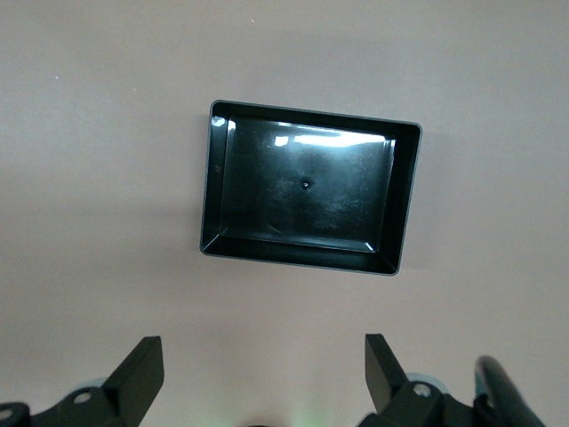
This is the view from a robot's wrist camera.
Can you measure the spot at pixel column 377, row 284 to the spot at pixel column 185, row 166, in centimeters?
Around 42.2 cm, point to point.
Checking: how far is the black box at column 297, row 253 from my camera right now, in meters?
The depth is 0.611 m.
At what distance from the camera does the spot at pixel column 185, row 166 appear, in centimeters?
63.0 cm from the camera.
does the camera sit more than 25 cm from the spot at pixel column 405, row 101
yes
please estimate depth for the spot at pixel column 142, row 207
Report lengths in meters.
Around 0.643 m.
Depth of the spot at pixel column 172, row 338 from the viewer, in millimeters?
685 mm.
